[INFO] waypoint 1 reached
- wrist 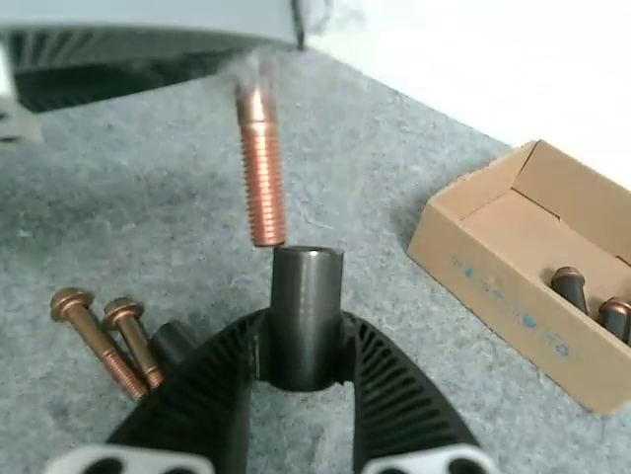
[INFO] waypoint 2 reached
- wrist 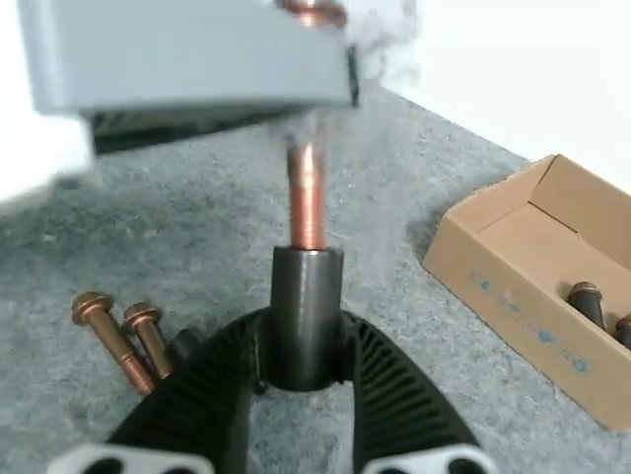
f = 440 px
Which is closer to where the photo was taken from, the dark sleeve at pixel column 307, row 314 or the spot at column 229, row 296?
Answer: The dark sleeve at pixel column 307, row 314 is in front.
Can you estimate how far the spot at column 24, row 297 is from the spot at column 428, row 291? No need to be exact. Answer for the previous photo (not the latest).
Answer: Close to 24 cm.
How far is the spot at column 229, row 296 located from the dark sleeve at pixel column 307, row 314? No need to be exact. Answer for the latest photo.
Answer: It comes to 17 cm.
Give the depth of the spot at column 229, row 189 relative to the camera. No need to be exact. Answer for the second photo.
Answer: The camera is 34 cm from the spot at column 229, row 189.
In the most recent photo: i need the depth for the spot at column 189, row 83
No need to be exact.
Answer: Somewhere near 7 cm.
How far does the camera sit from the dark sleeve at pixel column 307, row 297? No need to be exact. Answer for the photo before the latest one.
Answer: 11 cm.
